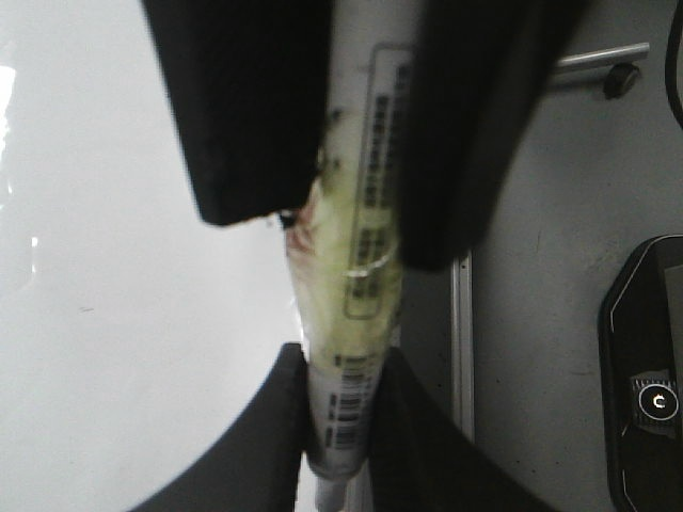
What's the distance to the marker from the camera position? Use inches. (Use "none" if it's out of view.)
About 3.1 inches
